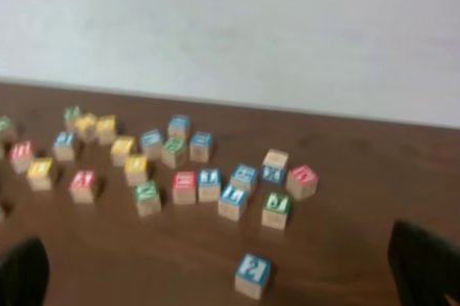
sideways move to the red-printed block @ column 184, row 177 (meters; use signs: + is right) = -0.03
TCP to the red-printed block @ column 184, row 177 along tool axis (meters) = 0.33
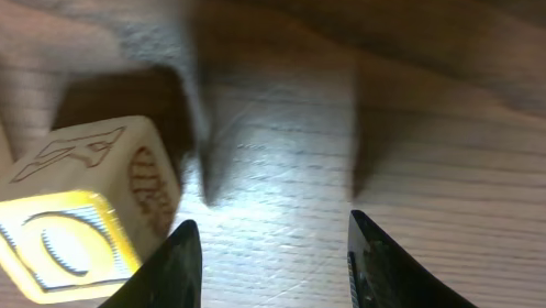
sideways move to the block @ column 71, row 222 (meters; count right as positive) = -0.04
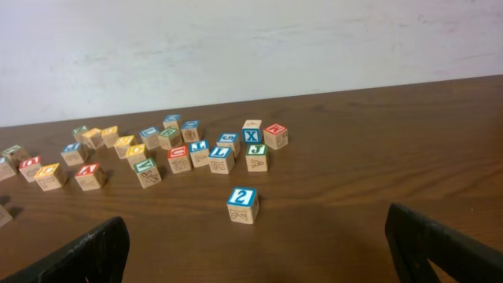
sideways move to the red-printed block @ column 178, row 152 (meters; count right as positive) = -0.11
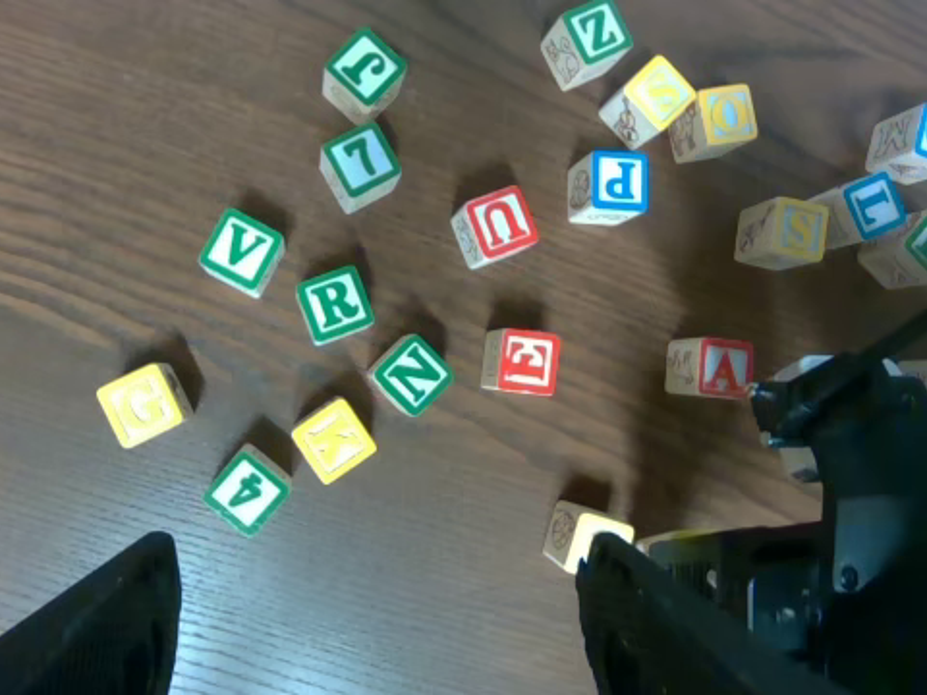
sideways move to the yellow block @ column 661, row 93 (meters; positive means right) = 0.15
